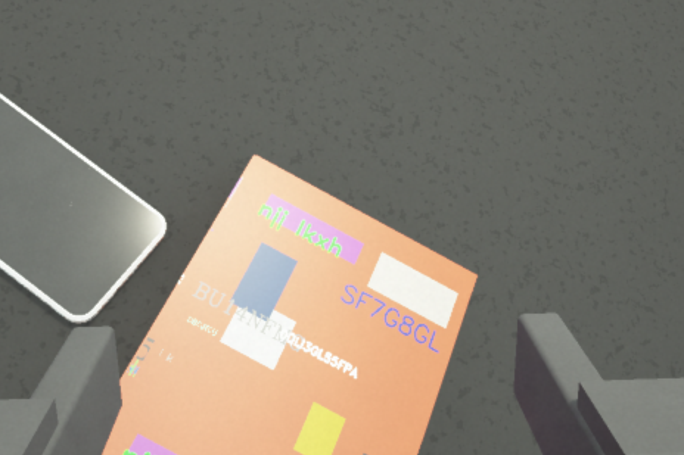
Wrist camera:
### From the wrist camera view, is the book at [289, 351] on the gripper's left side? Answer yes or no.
Yes

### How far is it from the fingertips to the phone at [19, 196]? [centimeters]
24.3 cm

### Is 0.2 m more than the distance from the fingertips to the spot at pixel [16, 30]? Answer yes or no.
No

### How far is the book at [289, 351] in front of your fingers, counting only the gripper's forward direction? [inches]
5.6 in

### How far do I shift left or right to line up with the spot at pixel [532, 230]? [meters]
0.140 m right

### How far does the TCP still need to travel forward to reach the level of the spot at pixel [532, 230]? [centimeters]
25.3 cm

